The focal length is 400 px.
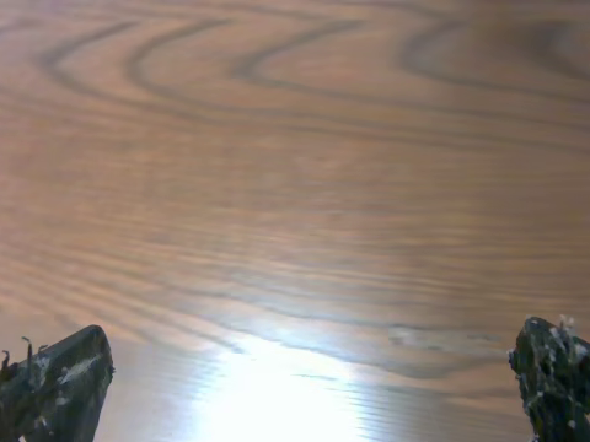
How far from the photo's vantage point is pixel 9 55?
0.396 m

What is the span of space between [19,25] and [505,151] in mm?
460

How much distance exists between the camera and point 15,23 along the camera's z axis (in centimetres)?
39.5

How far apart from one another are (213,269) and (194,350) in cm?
7.2

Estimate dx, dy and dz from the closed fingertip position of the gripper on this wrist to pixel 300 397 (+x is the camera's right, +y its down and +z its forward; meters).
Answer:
(0.002, 0.108, 0.227)

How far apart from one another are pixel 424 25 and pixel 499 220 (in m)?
0.159

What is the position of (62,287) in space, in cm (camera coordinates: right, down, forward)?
(-21.8, 6.3, 37.9)

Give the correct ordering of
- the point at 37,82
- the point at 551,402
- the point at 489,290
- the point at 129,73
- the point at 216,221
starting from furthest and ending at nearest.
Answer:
the point at 37,82, the point at 129,73, the point at 216,221, the point at 489,290, the point at 551,402

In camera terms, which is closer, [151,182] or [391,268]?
[391,268]

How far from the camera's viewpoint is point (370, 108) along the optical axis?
31.1 centimetres

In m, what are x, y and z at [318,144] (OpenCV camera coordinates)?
(0.020, -0.062, 0.321)

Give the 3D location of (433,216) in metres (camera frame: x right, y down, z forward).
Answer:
(0.105, -0.003, 0.299)

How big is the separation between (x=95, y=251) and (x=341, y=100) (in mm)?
258

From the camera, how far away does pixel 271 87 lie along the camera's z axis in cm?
33.1

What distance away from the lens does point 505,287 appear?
0.286m

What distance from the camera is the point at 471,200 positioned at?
29.3 cm

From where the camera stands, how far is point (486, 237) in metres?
0.290

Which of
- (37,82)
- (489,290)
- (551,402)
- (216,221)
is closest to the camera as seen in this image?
(551,402)

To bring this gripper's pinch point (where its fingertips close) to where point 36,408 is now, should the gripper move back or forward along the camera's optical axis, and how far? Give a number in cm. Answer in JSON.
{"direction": "back", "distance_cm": 2.4}

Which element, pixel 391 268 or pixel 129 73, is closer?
pixel 391 268

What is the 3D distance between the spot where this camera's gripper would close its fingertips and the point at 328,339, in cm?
23.1

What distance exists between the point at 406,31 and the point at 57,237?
1.177ft

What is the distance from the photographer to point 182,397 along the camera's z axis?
347 millimetres

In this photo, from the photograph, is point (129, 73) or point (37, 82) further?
point (37, 82)

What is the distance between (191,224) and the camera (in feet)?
1.140

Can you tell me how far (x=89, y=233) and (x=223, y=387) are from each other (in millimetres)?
186

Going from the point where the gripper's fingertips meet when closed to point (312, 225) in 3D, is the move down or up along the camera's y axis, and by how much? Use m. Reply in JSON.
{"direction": "up", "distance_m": 0.031}
